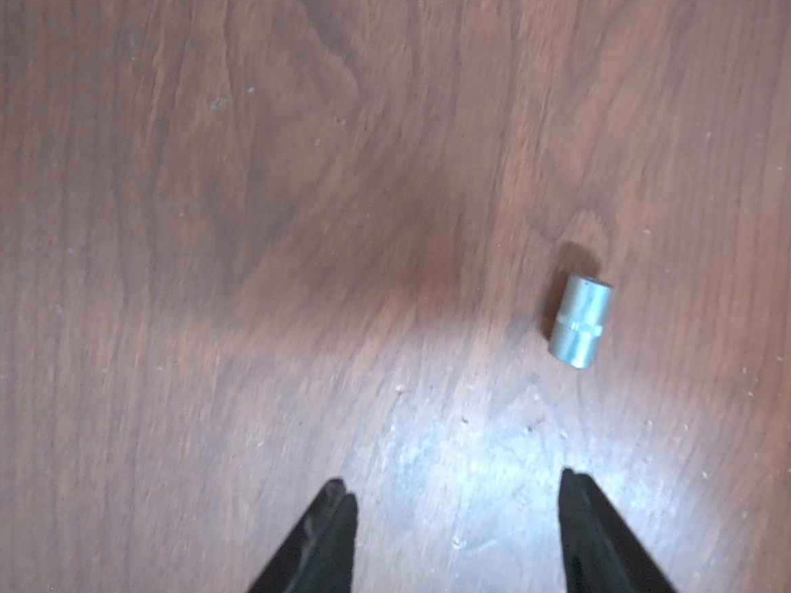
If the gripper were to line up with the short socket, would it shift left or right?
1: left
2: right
2
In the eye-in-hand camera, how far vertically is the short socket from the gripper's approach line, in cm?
Up 0.7 cm
